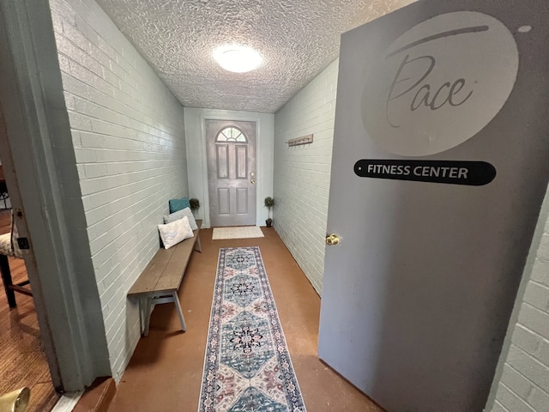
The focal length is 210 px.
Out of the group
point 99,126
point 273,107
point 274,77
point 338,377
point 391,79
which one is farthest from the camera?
point 273,107

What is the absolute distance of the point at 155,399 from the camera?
1205 millimetres

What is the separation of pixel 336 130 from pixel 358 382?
147 cm

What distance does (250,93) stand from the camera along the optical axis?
8.90ft

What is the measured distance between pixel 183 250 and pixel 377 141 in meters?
1.99

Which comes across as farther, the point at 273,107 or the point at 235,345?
the point at 273,107

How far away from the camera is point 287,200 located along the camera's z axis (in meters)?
3.28

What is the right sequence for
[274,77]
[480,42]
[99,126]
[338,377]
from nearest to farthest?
[480,42] → [99,126] → [338,377] → [274,77]

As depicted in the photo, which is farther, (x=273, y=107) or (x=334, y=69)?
(x=273, y=107)

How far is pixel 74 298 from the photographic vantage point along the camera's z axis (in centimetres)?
106

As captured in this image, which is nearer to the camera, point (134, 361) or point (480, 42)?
point (480, 42)

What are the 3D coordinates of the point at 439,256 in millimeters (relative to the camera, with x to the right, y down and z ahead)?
(672, 204, 861)

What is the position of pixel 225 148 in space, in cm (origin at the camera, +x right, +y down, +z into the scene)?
(-91, -107, 389)

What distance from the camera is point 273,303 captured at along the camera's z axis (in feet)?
6.59

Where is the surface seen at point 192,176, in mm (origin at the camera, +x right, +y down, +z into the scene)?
(-1495, -540, 3861)

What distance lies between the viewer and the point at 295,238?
2.90 metres

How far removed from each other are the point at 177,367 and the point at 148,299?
1.85 ft

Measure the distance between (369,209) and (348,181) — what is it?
180 millimetres

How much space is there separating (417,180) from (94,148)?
1.56 meters

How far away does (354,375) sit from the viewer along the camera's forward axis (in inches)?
50.1

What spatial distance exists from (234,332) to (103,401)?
0.81 m

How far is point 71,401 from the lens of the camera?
108 centimetres

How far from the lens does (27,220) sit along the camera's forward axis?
932 mm
